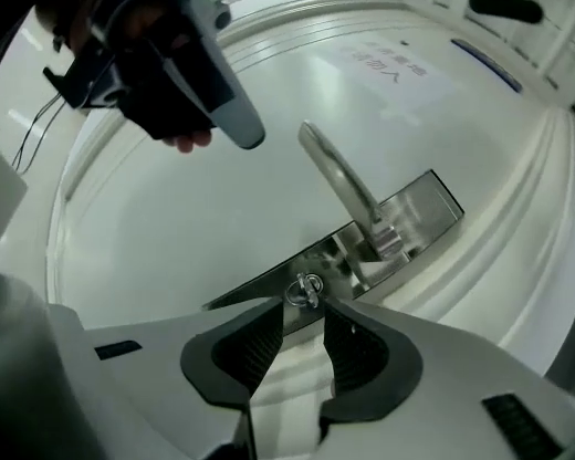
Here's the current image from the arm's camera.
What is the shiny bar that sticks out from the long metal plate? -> It is a metal lever handle.
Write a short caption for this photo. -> A gripper with black fingers reaches toward a key in the lock of a white door.
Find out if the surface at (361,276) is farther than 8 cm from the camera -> Yes.
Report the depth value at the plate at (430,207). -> About 15.0 cm.
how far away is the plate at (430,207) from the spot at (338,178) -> About 12.6 cm.
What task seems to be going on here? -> Unlocking or opening a door
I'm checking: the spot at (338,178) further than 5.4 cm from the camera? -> Yes.
